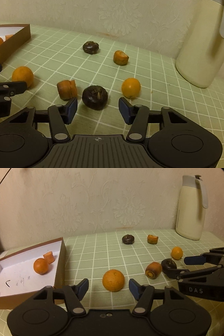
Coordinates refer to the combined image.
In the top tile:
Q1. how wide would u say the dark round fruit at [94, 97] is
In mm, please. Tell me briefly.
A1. My estimate is 39 mm.

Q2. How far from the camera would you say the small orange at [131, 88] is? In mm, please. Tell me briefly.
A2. The small orange at [131, 88] sits about 199 mm away.

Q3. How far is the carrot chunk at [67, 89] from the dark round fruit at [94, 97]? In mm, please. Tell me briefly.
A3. It's about 41 mm.

